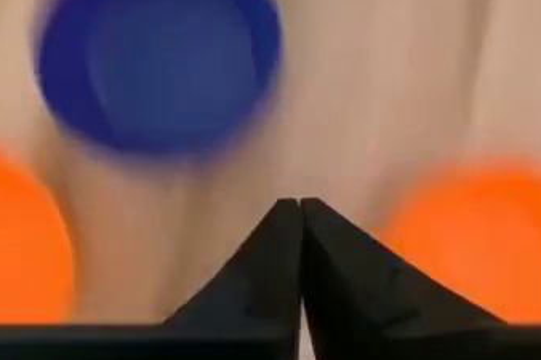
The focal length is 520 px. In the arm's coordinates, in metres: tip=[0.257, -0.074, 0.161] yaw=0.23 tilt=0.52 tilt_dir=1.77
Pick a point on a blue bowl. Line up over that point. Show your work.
Blue bowl: at (159, 42)
Going straight down, the gripper lands at: (271, 225)
Error right in the picture ≈ -0.061 m
Error up in the picture ≈ 0.102 m
Picture right, in the arm's axes = (cos(yaw), sin(yaw)) = (cos(0.23), sin(0.23)) = (0.974, 0.228)
Picture up, in the arm's axes = (-sin(yaw), cos(yaw)) = (-0.228, 0.974)
Move = error right * picture right + error up * picture up = -0.061 * (0.974, 0.228) + 0.102 * (-0.228, 0.974) = (-0.083, 0.085) m
Target = tip + move = (0.257, -0.074) + (-0.083, 0.085) = (0.174, 0.011) m
Distance to move = sqrt((-0.083)^2 + 0.085^2) = 0.119 m
Lined up before the move (within 0.02 m)? 0.119 >= 0.02, so no
